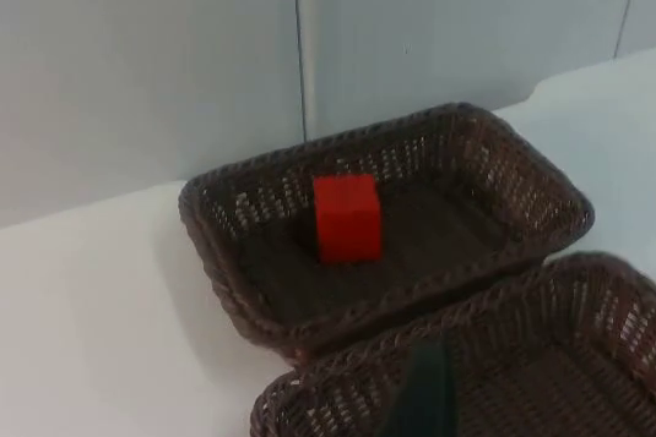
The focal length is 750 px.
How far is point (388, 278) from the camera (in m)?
0.594
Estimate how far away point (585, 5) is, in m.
0.821
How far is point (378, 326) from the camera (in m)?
0.509
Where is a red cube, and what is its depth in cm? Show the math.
Pixel: (345, 198)
Edges: (345, 175), (351, 261)
Size in pixels = √((351 − 345)² + (261 − 175)²) = 86 px
Physical size ≈ 7.0 cm
Depth = focal length × physical size / size in pixels = 750 × 7.0 / 86 = 61.0 cm
